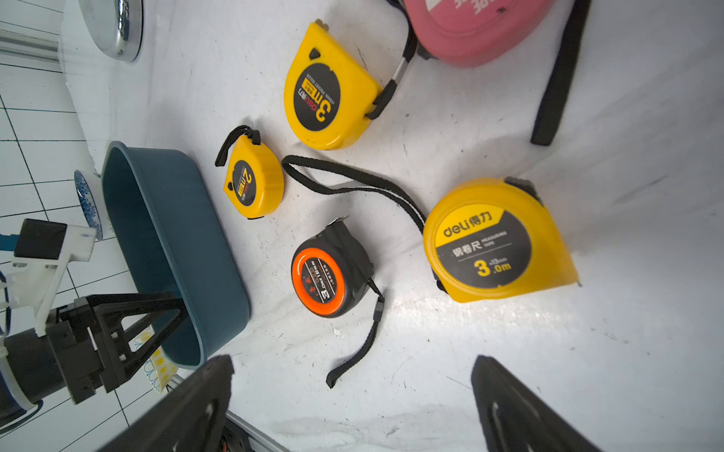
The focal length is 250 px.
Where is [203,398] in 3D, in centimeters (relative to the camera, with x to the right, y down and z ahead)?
(-4.6, 5.0, 7.8)

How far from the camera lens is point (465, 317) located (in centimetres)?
15.6

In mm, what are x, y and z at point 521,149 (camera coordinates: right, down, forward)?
(81, -34, 121)

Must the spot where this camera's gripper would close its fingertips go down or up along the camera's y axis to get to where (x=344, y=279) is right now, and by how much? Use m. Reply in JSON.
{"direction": "up", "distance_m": 0.019}

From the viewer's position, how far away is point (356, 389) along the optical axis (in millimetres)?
231

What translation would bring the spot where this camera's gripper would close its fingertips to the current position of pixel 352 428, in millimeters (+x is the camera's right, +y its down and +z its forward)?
(0, 133, 152)

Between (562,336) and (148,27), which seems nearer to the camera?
(562,336)

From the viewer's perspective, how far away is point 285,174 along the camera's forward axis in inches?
8.67

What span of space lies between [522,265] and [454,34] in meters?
0.098

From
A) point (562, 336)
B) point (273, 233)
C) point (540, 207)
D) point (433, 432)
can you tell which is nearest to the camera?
point (540, 207)

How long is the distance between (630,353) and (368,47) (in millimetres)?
198

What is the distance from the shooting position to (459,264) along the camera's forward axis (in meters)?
0.125

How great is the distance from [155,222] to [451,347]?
0.273m

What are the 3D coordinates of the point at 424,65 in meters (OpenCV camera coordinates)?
(0.039, -0.081, 0.137)

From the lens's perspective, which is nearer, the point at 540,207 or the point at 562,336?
the point at 540,207

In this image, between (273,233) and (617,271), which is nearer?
(617,271)

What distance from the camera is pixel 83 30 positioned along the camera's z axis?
42.0 centimetres

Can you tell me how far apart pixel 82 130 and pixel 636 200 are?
2.916 feet

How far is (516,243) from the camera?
10.9cm

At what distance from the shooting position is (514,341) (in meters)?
0.143

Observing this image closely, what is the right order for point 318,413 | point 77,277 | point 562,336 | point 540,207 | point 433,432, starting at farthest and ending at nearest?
point 77,277
point 318,413
point 433,432
point 562,336
point 540,207

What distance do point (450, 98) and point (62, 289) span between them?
2.630 ft

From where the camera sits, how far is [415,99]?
0.472ft

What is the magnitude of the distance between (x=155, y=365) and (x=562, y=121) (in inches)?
24.45

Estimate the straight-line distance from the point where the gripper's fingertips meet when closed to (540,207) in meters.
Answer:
0.096

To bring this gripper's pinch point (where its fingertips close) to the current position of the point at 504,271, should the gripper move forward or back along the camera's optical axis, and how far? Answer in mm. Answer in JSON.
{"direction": "forward", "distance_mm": 20}

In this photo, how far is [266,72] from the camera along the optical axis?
0.205 meters
